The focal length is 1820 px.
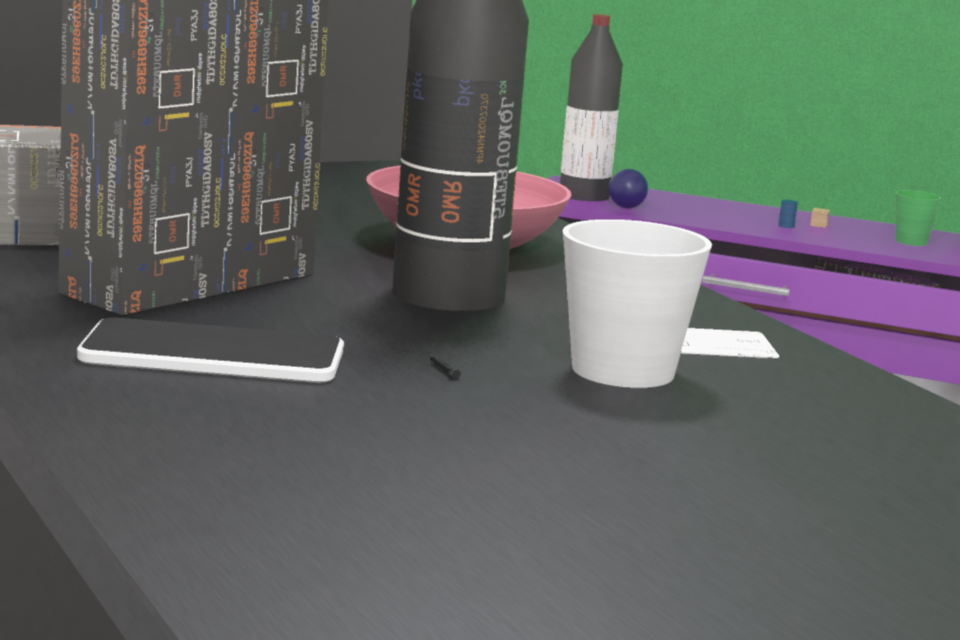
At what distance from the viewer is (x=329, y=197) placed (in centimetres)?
147.6

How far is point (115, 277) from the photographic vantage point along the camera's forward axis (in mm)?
1109

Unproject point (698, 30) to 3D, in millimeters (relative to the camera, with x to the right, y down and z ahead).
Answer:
(541, -716, 4504)

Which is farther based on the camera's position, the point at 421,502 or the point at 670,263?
the point at 670,263

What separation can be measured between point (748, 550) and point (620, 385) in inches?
9.24

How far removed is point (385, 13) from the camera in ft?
5.572

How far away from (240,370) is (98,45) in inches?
8.81

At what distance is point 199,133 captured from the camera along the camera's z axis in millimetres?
1127

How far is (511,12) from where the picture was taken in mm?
1142

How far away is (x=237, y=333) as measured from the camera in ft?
3.501

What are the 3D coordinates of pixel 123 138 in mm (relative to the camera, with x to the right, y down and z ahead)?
(-212, -108, 1083)

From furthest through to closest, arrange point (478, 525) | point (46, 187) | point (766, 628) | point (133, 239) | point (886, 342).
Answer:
point (886, 342)
point (46, 187)
point (133, 239)
point (478, 525)
point (766, 628)

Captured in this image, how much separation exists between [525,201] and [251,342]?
1.318 feet

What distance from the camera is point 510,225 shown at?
1195mm

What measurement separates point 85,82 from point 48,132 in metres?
0.204

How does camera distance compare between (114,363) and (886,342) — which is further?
(886,342)

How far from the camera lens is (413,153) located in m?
1.167

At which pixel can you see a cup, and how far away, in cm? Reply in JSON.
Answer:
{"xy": [630, 298], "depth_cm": 103.0}
